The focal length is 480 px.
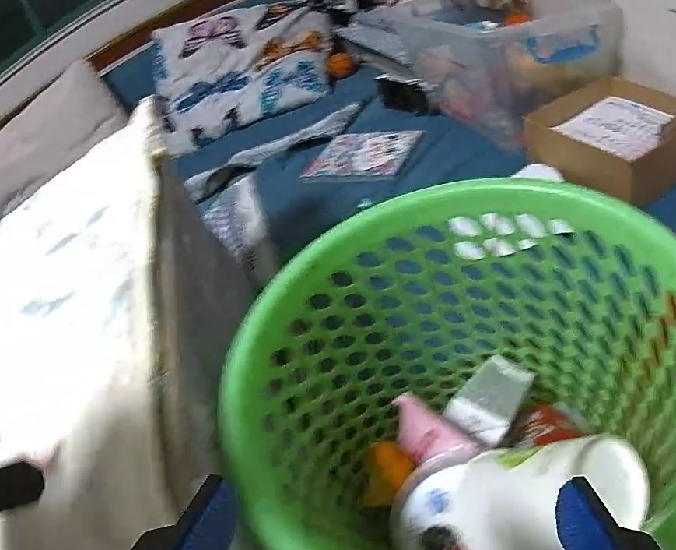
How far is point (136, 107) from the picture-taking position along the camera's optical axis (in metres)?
1.519

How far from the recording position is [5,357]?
1.048 ft

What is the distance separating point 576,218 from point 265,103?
1.262 m

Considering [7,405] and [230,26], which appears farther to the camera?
[230,26]

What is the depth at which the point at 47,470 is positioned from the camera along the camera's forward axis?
0.212m

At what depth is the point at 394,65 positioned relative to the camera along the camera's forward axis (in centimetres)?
122.9

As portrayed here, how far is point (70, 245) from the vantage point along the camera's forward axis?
0.416m

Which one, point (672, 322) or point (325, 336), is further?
point (325, 336)

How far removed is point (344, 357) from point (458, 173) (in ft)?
1.890

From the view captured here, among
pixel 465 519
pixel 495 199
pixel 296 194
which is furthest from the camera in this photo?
pixel 296 194

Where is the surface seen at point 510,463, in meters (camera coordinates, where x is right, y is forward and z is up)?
(0.083, 0.209, -0.091)

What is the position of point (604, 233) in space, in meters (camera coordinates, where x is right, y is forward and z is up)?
(0.162, 0.263, 0.031)

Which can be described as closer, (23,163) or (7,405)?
(7,405)

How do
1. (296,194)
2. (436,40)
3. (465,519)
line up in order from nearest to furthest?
1. (465,519)
2. (436,40)
3. (296,194)

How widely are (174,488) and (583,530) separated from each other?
163 millimetres

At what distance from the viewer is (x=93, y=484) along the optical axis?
0.639ft

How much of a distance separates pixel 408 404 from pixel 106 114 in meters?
1.541

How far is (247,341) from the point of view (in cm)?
27.5

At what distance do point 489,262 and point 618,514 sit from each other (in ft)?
0.671

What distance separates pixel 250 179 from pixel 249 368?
0.875 m

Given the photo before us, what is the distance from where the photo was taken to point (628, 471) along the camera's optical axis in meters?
0.178

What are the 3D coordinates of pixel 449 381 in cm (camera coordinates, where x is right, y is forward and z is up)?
(9.8, 41.0, -9.3)

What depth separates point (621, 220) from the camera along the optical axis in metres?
0.249
